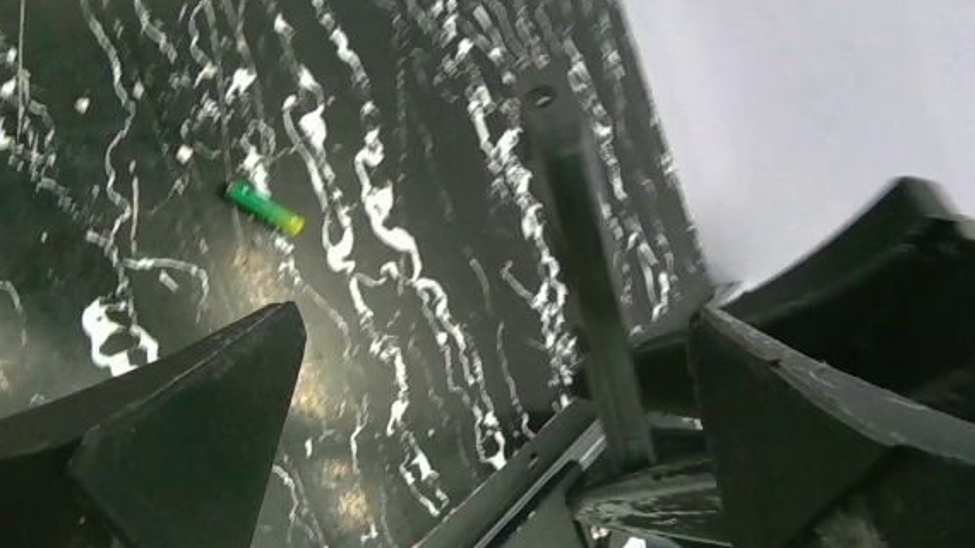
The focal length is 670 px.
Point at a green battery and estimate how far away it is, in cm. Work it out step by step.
Pixel: (240, 192)
Edge pixels: (228, 185), (299, 230)
Size in pixels = sqrt((299 - 228)^2 + (230 - 185)^2) = 84 px
Physical size ≈ 4.4 cm
Distance from the camera = focal length * physical size / size in pixels = 670 * 4.4 / 84 = 35.1 cm
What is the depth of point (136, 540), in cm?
8.4
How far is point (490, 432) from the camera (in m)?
0.458
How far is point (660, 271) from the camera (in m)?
0.667
